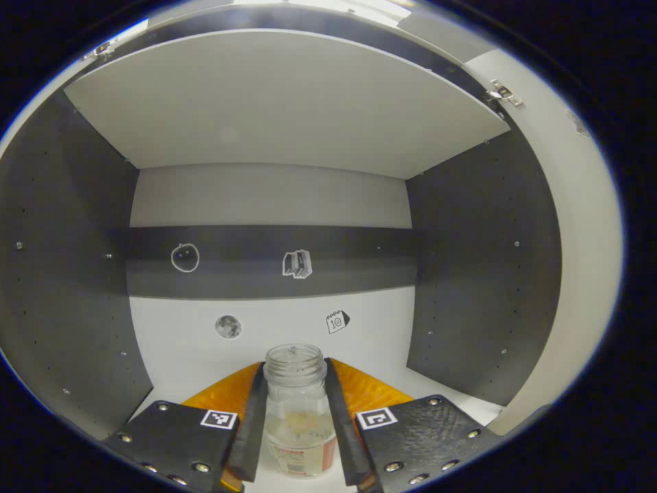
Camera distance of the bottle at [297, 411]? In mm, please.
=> 93 mm
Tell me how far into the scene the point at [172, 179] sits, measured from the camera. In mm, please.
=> 264 mm
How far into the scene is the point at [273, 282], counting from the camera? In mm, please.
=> 312 mm
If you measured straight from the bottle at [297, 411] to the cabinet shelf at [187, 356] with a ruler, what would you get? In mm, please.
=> 266 mm
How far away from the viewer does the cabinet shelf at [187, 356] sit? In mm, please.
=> 248 mm
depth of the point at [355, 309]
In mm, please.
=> 355 mm
